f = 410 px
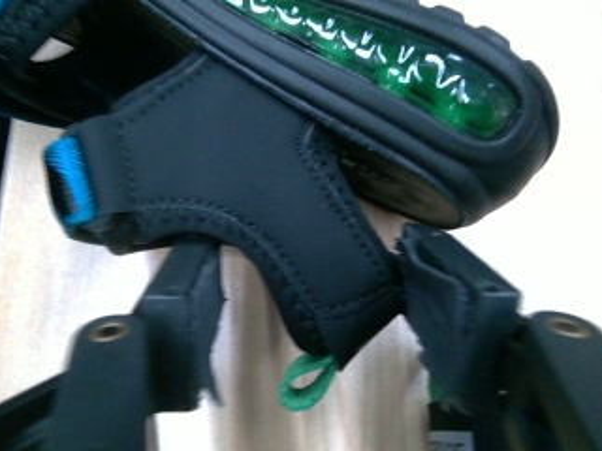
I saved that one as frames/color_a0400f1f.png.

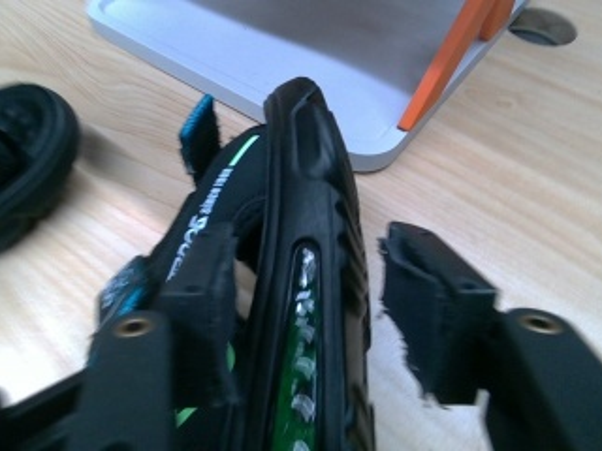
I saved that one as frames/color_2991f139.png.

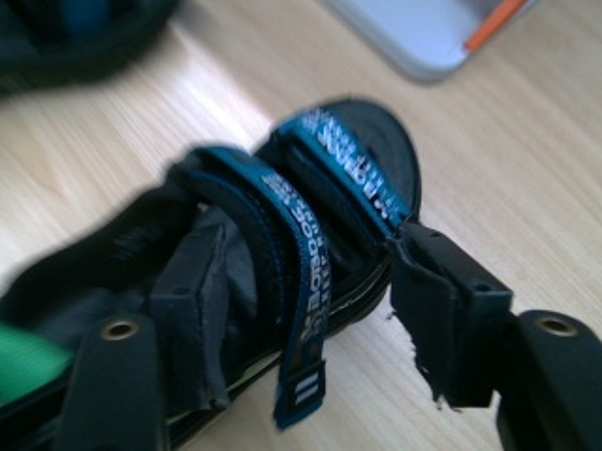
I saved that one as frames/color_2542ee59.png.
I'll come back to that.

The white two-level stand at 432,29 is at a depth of 247 mm.
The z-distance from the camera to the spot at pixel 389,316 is 196 mm.
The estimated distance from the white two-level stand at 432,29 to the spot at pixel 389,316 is 172 mm.
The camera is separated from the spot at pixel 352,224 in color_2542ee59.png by 134 mm.
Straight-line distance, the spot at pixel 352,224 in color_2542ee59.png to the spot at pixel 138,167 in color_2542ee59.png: 116 mm.
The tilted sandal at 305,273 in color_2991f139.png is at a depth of 91 mm.
